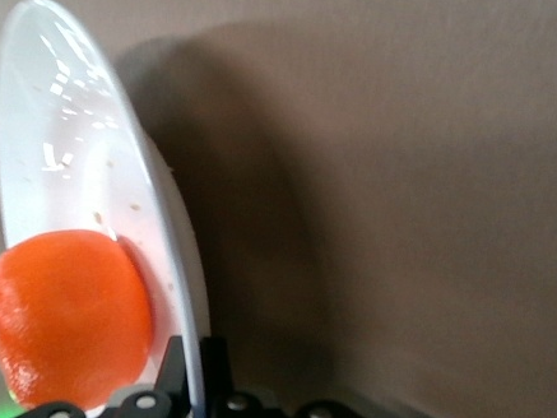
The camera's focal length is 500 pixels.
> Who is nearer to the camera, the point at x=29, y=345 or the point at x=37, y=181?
The point at x=29, y=345.
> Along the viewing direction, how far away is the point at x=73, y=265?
Roughly 19.0 centimeters.
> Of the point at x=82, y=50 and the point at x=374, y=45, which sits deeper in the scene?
The point at x=82, y=50.
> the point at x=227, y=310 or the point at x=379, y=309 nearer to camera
The point at x=379, y=309.
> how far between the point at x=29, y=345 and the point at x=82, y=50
Roughly 11.8 centimeters.
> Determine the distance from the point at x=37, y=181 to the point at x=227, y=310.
Roughly 14.1 centimeters.
